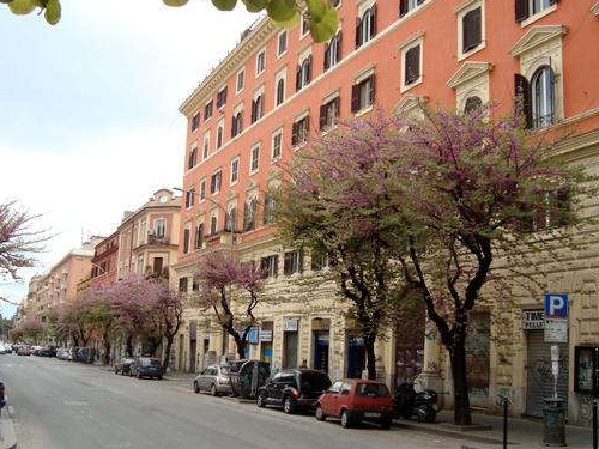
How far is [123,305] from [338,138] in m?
34.0

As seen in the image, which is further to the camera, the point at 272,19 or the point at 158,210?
the point at 158,210

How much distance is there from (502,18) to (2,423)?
65.9 feet

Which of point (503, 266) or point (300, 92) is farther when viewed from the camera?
point (300, 92)

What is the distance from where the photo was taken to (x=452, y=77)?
83.1 feet

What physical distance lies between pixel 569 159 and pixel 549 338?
23.7 feet

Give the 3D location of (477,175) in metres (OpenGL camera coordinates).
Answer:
(4.29, 1.18, -16.19)

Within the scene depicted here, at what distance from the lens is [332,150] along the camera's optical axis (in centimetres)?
2053

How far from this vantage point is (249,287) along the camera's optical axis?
33179mm

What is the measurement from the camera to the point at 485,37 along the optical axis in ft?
79.2

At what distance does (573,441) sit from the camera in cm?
1534

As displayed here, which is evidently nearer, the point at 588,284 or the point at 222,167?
the point at 588,284

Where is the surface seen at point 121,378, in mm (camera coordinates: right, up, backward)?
(-11077, -9621, -40828)

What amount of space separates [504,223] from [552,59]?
725 cm

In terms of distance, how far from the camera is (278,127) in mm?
40292

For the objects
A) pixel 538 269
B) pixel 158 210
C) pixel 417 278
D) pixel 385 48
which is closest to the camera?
pixel 538 269

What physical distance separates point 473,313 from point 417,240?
5415mm

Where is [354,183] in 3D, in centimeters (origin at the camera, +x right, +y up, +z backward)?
(156, 116, -1911)

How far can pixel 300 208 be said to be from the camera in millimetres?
22142

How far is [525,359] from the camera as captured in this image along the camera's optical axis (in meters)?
20.9

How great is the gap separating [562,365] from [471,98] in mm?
10083

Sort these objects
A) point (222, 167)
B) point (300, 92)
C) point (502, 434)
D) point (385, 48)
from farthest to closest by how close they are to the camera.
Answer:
point (222, 167)
point (300, 92)
point (385, 48)
point (502, 434)

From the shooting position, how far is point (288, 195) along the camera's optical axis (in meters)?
22.9
